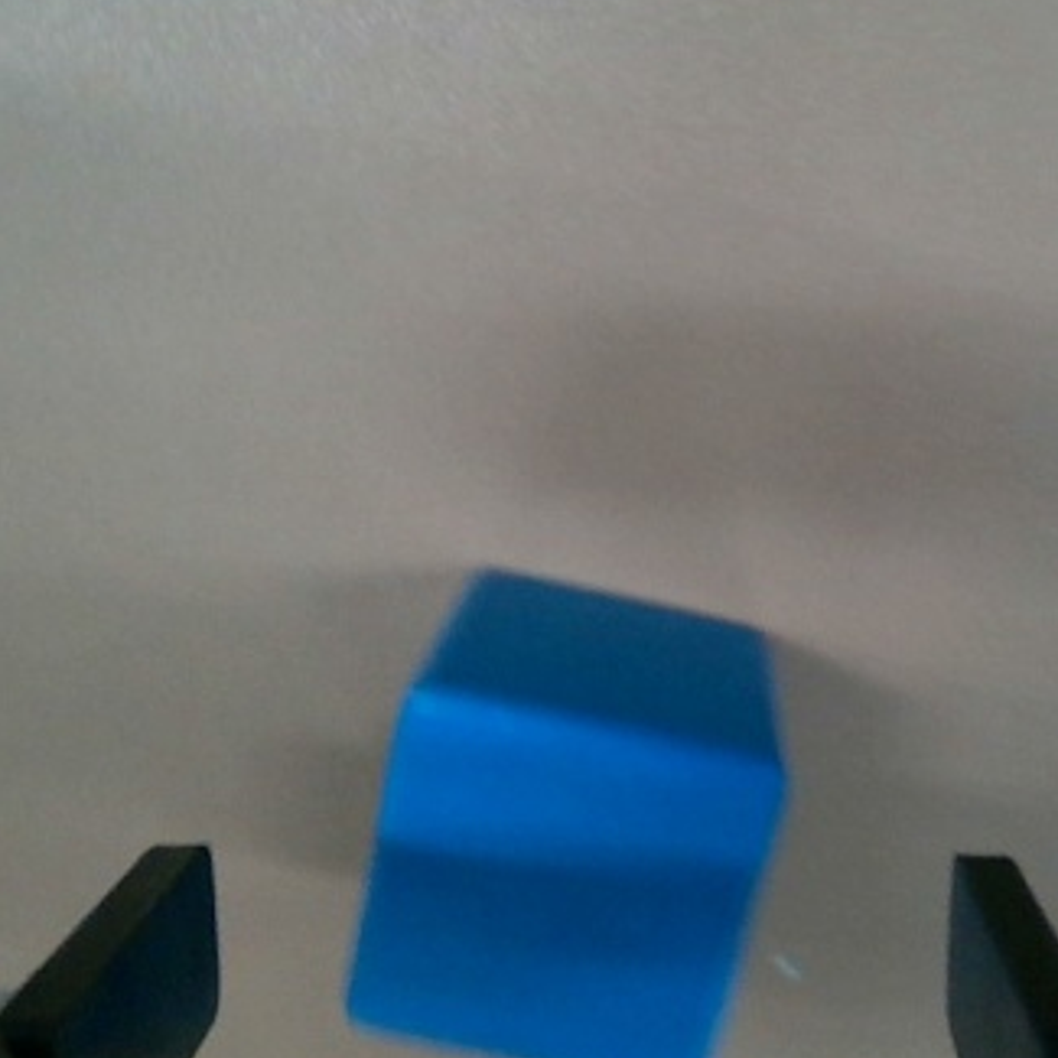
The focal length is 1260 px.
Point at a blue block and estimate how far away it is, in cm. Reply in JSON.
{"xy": [568, 874], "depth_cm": 16.2}
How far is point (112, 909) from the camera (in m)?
0.130
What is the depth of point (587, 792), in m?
0.160
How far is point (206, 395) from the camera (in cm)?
19.5
